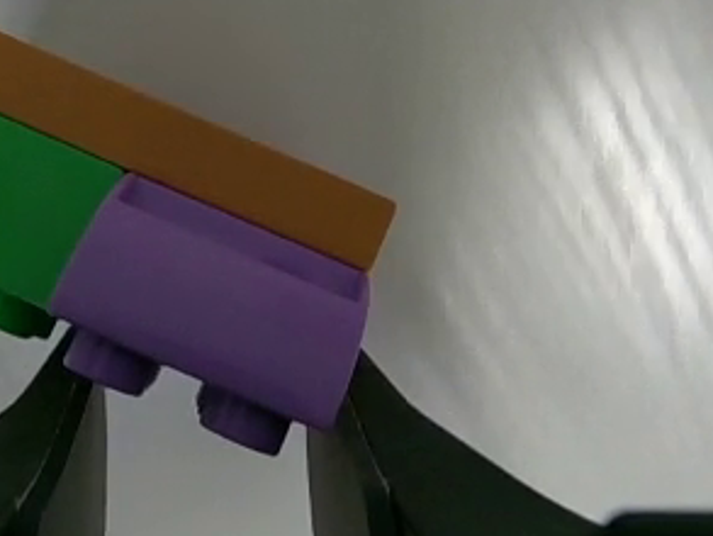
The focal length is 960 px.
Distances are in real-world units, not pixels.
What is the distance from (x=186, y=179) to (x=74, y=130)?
14mm

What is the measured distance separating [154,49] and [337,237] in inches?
2.09

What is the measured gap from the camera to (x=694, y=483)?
171mm

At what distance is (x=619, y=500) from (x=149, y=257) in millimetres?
108

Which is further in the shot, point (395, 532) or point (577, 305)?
point (577, 305)

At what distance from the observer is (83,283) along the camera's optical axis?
0.095 m

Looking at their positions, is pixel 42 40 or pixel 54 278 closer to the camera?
pixel 54 278

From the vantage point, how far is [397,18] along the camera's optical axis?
143mm

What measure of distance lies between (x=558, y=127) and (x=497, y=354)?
3.9 centimetres

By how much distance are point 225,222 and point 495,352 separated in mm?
68

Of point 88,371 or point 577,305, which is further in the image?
point 577,305

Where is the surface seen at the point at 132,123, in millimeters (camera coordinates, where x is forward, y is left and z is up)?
(110, 26, 17)

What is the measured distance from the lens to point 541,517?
0.265ft

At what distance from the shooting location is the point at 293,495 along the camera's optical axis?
7.02 inches

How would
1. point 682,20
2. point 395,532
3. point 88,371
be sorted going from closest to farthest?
1. point 395,532
2. point 88,371
3. point 682,20

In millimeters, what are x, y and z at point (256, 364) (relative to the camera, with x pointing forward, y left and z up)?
(98, 10, -10)

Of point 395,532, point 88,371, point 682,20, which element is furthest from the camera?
point 682,20

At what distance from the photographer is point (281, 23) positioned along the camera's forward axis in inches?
5.67

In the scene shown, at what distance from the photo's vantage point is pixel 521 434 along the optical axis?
0.170m

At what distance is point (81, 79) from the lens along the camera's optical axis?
0.110 metres

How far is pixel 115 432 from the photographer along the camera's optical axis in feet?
0.578

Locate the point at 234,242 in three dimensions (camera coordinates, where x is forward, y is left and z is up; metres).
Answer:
(0.110, 0.014, 0.003)

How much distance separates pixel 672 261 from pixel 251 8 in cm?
7.6
